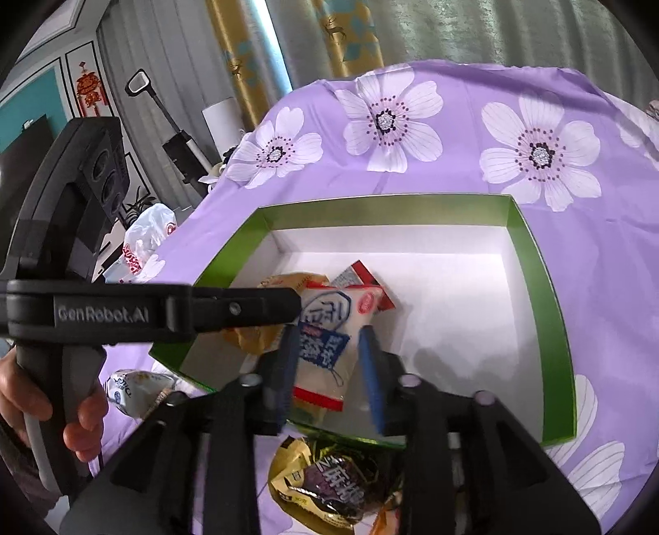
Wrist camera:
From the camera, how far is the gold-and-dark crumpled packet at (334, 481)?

~8.7 centimetres

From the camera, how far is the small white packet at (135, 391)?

~16.2 centimetres

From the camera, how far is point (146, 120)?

~129.4 centimetres

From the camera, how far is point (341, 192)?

~39.8 centimetres

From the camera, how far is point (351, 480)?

~8.6 centimetres

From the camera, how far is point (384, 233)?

~25.0 centimetres

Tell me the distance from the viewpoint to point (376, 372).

~8.3 centimetres

